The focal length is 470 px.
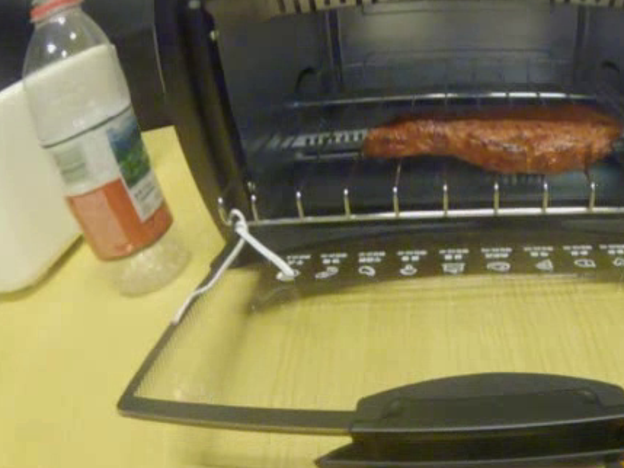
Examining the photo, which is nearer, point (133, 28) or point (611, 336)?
point (611, 336)

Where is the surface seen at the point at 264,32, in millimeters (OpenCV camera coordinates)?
(-42, -145, 277)

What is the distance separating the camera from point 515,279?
0.241m

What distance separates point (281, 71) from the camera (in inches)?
12.53

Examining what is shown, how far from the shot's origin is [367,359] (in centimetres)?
22.3

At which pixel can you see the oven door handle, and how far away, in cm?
[493,416], 12.5 cm

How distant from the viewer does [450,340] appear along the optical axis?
21.9 cm

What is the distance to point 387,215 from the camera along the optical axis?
275 mm

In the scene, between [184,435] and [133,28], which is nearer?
[184,435]

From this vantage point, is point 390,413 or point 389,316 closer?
point 390,413

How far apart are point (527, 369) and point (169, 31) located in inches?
10.30

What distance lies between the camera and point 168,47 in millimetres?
221

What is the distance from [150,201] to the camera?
309mm

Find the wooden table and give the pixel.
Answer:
(29, 428)

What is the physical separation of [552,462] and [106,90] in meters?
0.306

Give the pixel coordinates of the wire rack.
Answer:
(437, 202)

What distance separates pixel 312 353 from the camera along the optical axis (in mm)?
233

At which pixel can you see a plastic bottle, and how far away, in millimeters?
(99, 144), 264 millimeters

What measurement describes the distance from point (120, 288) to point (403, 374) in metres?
0.229

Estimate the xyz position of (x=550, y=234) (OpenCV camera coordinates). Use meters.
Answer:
(0.133, -0.001, 0.237)

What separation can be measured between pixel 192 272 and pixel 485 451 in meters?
0.259
